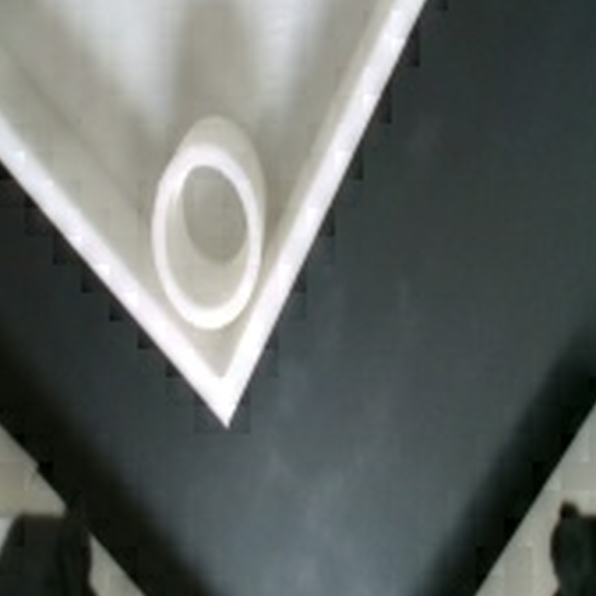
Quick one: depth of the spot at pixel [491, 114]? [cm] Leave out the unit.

18.6

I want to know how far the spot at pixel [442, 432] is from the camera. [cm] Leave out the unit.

21.1

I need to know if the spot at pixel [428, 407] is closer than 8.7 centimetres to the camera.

No.

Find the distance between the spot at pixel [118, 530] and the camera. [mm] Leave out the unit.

217

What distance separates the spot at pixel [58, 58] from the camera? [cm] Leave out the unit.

17.8

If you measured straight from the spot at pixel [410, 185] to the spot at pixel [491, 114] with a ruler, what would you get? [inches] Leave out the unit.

1.1

